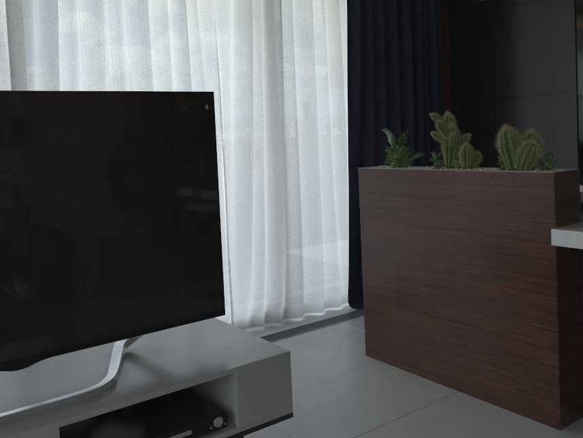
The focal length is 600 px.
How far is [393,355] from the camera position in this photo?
3.01 meters

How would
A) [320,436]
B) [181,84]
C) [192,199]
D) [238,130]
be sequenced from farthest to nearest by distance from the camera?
[238,130] → [181,84] → [320,436] → [192,199]

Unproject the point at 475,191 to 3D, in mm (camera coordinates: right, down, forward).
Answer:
(758, -114, 2498)

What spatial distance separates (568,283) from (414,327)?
0.77 meters

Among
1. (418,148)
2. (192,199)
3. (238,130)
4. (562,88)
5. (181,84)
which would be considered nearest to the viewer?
(192,199)

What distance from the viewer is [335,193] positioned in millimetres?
3965

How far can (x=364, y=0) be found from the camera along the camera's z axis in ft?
12.7

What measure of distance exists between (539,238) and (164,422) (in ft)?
4.92

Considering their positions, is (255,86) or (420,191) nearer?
(420,191)

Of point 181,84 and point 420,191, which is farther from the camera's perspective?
point 181,84

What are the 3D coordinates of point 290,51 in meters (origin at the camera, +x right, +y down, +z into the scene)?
(-0.01, -1.02, 3.61)

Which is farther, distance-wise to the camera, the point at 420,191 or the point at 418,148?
the point at 418,148

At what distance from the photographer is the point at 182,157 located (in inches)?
70.4

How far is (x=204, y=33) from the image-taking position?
326 cm

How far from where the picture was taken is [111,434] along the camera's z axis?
1.62m

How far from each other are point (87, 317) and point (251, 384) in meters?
0.50

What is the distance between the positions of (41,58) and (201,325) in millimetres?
1571

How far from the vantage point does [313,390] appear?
2.77 metres

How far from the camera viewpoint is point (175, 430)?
5.34ft

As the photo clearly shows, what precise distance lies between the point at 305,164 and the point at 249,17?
0.97 meters

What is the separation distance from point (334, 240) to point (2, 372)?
2.47m

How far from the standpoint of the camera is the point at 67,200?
1595 millimetres

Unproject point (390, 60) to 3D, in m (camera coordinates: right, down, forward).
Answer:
(0.68, -1.08, 4.06)
